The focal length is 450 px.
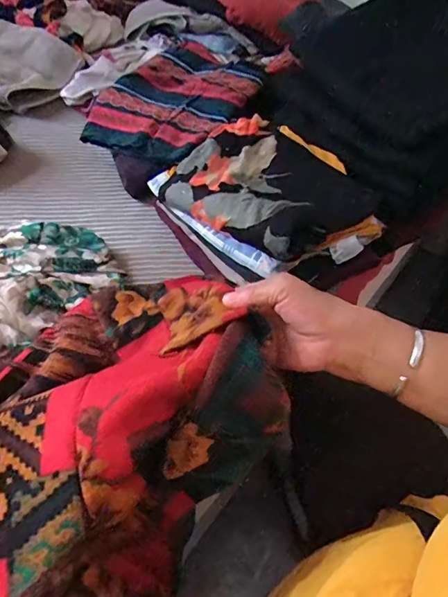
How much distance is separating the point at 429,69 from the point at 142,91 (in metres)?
0.43

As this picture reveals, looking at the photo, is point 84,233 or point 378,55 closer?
point 84,233

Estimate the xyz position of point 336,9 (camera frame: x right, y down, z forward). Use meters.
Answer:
(0.201, -0.518, 0.814)

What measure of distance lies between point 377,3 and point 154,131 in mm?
389

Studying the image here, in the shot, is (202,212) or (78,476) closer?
(78,476)

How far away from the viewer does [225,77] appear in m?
0.72

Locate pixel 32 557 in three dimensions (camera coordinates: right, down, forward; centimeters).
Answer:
(-13.3, 18.1, 31.7)

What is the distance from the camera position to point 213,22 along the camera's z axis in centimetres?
86.3

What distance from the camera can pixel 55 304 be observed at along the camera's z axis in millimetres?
507

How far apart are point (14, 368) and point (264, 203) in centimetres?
31.6

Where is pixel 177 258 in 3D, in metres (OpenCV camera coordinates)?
(-0.064, -0.054, 0.620)

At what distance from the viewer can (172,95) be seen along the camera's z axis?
0.70 metres

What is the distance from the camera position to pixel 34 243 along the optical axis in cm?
55.3

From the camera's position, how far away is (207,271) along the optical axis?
1.948 ft

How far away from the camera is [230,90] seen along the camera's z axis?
0.70m

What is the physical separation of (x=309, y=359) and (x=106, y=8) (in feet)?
3.10

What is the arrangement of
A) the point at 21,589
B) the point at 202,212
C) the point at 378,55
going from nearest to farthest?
the point at 21,589 → the point at 202,212 → the point at 378,55

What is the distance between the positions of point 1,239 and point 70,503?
350 millimetres

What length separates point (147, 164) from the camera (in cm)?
66.4

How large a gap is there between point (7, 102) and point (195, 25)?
0.38 metres

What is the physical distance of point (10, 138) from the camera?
28.90 inches

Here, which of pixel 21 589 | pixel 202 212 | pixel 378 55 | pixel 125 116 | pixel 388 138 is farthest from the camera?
pixel 388 138

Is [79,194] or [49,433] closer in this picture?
[49,433]
